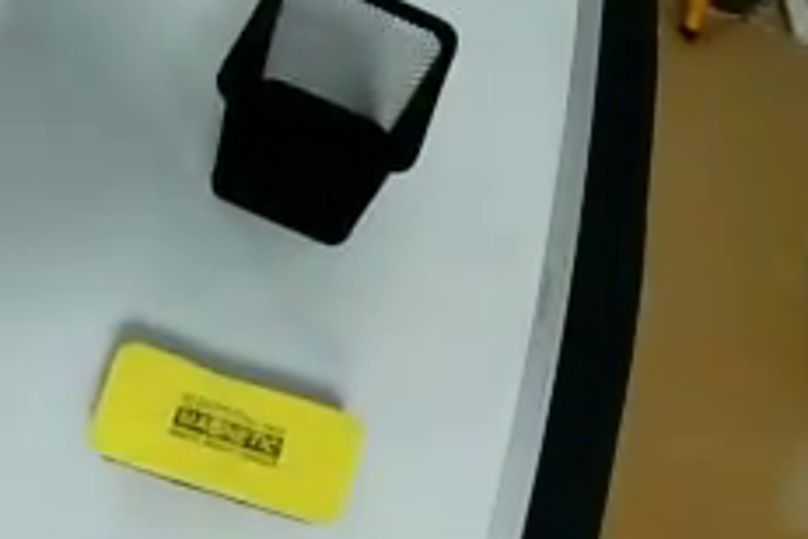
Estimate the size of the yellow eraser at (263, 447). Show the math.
Actual size ~ 10.8 cm
Endpoints: (104, 394), (353, 477)
Apparent size = sqrt((353 - 104)**2 + (477 - 394)**2) = 262 px
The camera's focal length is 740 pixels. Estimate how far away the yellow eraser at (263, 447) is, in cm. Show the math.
Distance from the camera = focal length * actual size / apparent size = 740 * 10.8 / 262 = 30.5 cm
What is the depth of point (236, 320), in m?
0.34
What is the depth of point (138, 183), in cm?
34.2
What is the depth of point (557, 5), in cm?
43.9
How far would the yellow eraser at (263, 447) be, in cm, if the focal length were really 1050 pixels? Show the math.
Distance from the camera = focal length * actual size / apparent size = 1050 * 10.8 / 262 = 43.3 cm
